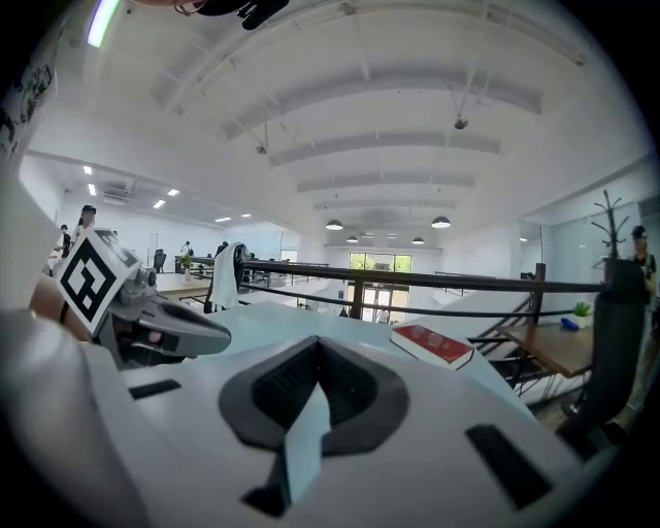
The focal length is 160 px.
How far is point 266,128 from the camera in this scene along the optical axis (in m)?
2.267

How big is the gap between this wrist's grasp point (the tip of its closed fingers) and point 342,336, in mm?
574

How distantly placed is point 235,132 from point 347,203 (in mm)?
4012

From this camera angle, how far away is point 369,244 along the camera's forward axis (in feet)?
19.388

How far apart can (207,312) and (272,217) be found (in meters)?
3.526

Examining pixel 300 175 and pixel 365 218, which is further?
pixel 365 218

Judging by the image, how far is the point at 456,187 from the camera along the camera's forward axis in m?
3.458

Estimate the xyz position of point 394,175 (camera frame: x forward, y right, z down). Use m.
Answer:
(3.839, 1.952, -2.424)

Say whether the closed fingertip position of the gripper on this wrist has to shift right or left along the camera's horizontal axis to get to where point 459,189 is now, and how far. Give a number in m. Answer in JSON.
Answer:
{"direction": "right", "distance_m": 3.969}

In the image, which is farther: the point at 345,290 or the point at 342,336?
the point at 345,290

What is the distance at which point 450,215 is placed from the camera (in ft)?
15.230

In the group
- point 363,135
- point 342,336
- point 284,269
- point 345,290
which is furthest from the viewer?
point 345,290

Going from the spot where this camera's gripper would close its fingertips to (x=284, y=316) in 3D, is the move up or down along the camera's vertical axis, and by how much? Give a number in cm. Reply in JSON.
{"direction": "down", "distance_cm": 24.1}

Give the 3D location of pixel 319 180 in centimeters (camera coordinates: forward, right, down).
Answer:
(451.6, -17.5, -252.0)

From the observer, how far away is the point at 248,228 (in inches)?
219.33

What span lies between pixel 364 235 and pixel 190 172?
5534 mm

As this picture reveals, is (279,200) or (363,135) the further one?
(279,200)

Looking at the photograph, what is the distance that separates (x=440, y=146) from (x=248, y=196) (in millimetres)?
4427

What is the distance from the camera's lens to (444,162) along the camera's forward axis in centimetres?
283.6

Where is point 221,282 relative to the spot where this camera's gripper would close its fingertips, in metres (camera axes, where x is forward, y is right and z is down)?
(0.875, -0.724, 0.088)

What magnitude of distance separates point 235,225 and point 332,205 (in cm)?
385.2

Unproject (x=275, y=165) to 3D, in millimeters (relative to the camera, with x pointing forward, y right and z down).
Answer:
(3598, -1276, -2525)

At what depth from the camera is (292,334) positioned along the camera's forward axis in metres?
0.604

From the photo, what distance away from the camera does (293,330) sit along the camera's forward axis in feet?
2.108

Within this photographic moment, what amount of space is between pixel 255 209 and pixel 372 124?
3.187m

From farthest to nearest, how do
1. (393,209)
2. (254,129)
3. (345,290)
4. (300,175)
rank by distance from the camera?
(345,290)
(393,209)
(300,175)
(254,129)

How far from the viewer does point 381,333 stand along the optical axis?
64.6cm
